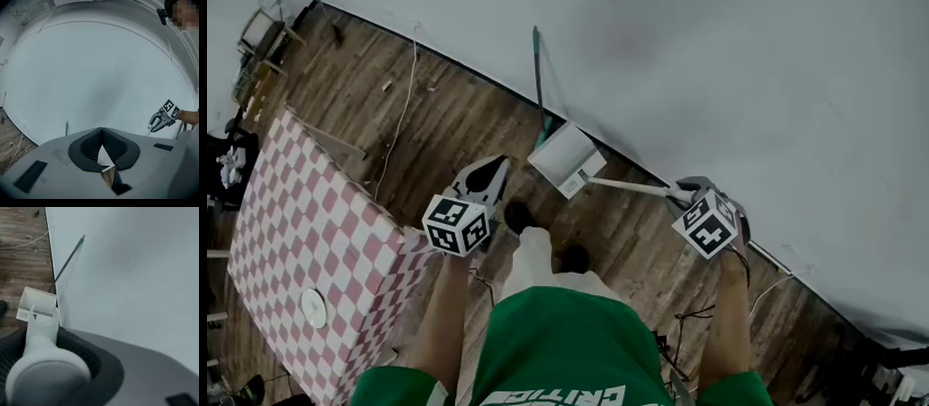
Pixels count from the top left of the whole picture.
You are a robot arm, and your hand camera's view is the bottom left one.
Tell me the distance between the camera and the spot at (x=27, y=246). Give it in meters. roughly 1.247 metres
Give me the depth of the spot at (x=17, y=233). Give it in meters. roughly 1.243 metres
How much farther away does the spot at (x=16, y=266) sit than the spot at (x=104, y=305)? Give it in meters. roughly 0.512 metres
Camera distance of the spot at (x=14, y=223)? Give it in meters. roughly 1.289 metres
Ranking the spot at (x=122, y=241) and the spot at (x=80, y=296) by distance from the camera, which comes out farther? the spot at (x=80, y=296)
